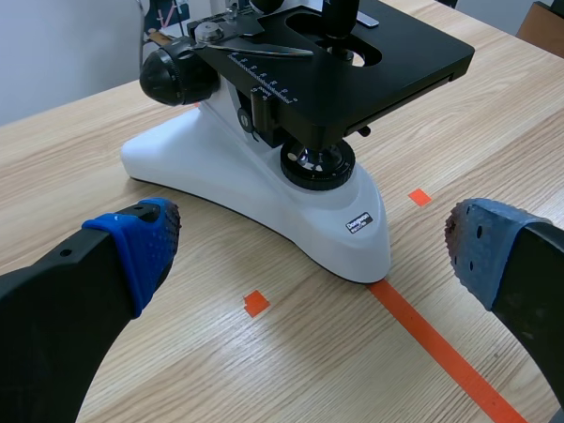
**Compute the depth difference, the surface at (112,20) minus the surface at (230,312). [centimetres] Format: JSON**
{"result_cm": 102.6}

**Say which is nearer to the lens: the surface at (90,334) or the surface at (458,287). Format: JSON**
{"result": "surface at (90,334)"}

**Compute the depth of the surface at (414,345) in camera coordinates. [centimetres] Format: JSON**
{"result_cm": 30.1}

**From the camera, how far is the surface at (197,326)? [centimetres] Format: JSON**
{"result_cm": 30.9}

**Report the depth value at the surface at (511,347). [centimetres] Format: JSON**
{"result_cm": 30.0}

**How far apart, point to point, are the surface at (458,287) and the surface at (112,20)? [centimetres] Format: JSON**
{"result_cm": 148.6}

**The surface at (90,334) to the surface at (197,326), how far? [centimetres] Format: JSON**
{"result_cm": 23.8}

